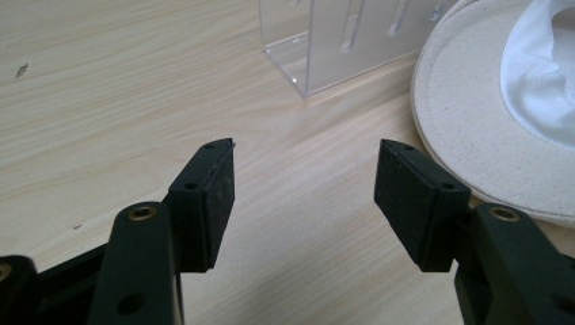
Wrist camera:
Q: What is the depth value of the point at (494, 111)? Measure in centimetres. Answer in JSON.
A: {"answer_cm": 17.9}
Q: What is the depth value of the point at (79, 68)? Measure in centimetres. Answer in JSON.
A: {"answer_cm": 22.1}
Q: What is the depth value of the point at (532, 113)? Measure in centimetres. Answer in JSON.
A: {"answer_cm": 17.5}
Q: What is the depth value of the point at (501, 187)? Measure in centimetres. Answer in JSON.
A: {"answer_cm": 16.1}
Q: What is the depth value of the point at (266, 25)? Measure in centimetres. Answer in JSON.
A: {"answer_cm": 21.8}
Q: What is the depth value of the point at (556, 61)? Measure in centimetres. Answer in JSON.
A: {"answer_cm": 18.2}
